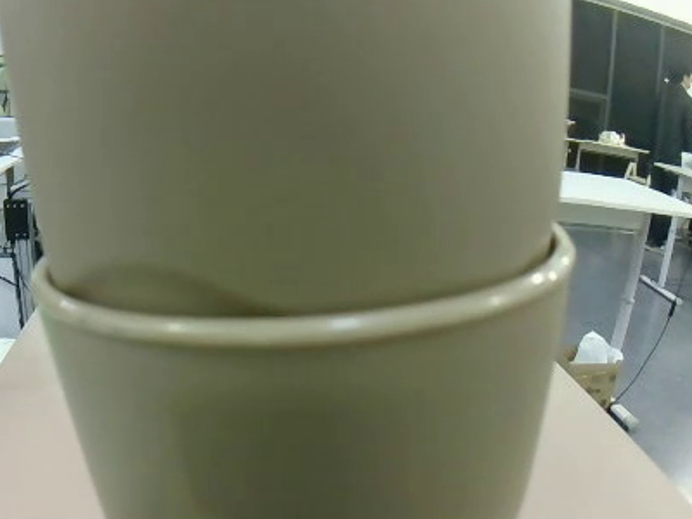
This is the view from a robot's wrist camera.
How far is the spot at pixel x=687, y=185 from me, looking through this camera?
405.1cm.
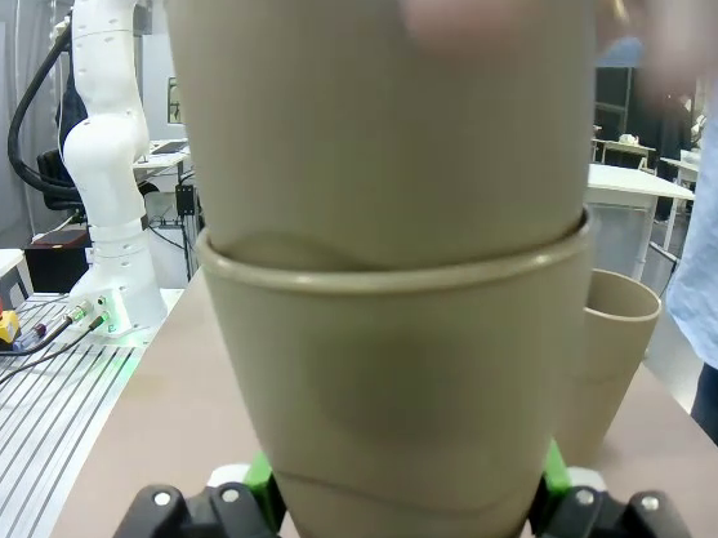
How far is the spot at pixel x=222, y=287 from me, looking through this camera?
7.0cm.
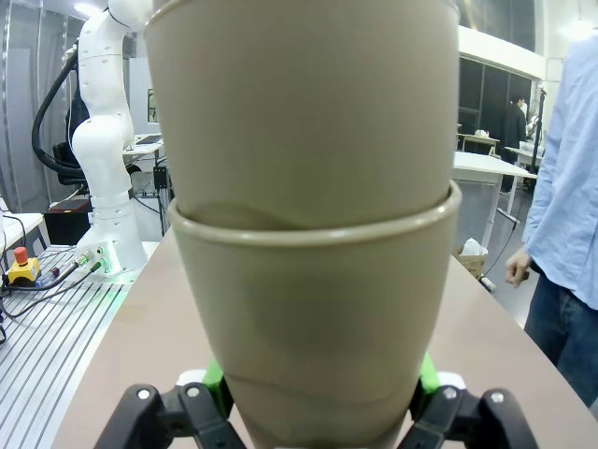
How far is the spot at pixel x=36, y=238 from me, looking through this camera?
189.9cm.
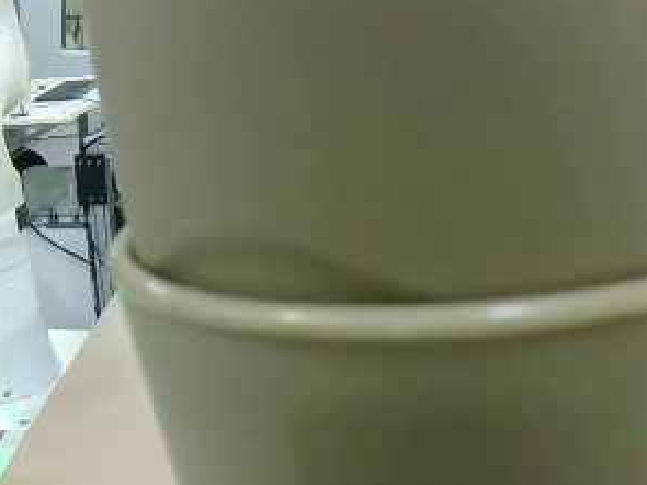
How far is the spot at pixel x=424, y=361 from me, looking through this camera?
5.9cm.
